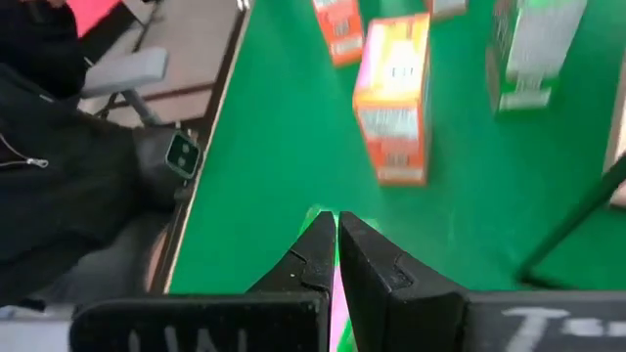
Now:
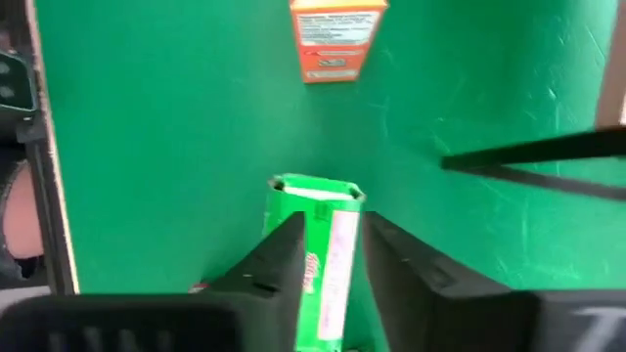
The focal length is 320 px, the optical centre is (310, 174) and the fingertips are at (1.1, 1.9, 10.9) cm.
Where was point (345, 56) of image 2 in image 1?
[405, 151]
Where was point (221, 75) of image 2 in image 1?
[316, 171]
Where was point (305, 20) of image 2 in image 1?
[365, 112]
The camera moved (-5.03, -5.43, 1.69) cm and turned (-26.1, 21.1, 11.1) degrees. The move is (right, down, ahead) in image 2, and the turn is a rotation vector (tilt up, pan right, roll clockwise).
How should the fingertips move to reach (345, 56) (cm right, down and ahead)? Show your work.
In image 1: (405, 151)
Lens distortion: small
Corrected for the turn = (405, 151) rotated by (26.1, -21.1, -11.1) degrees = (266, -18)
Parallax in x = 266 - 345 = -79 px
Pixels from centre = 266 - 310 = -44 px
Depth = (focal length * move right - pixels from centre * move ahead) / parallax = (320 * (-5.03) - (-44) * 1.69) / (-79) = (-1609.6 - (-74.36)) / (-79) = -1535.24 / (-79) = 19.4 cm
Right of the camera = (x - centre x) * depth / focal length = (345 - 310) * 19.4 / 320 = 2.1 cm
Down from the camera = (y - centre y) * depth / focal length = (56 - 174) * 19.4 / 320 = -7.2 cm
From the fingertips = (right, down, depth) - fingertips = (2.1, -7.2, 19.4) - (1.1, 1.9, 10.9) = (1.0, -9.1, 8.5) cm
Between the fingers? no
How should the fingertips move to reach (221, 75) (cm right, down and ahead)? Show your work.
In image 1: (316, 171)
Lens distortion: small
Corrected for the turn = (316, 171) rotated by (26.1, -21.1, -11.1) degrees = (168, 19)
Parallax in y = 19 - 75 = -56 px
Pixels from centre = 19 - 174 = -155 px
Depth = (focal length * move down - pixels from centre * move ahead) / parallax = (320 * (-5.43) - (-155) * 1.69) / (-56) = (-1737.6 - (-261.95)) / (-56) = -1475.65 / (-56) = 26.4 cm
Right of the camera = (x - centre x) * depth / focal length = (221 - 310) * 26.4 / 320 = -7.3 cm
Down from the camera = (y - centre y) * depth / focal length = (75 - 174) * 26.4 / 320 = -8.2 cm
From the fingertips = (right, down, depth) - fingertips = (-7.3, -8.2, 26.4) - (1.1, 1.9, 10.9) = (-8.4, -10.1, 15.5) cm
Between the fingers? no
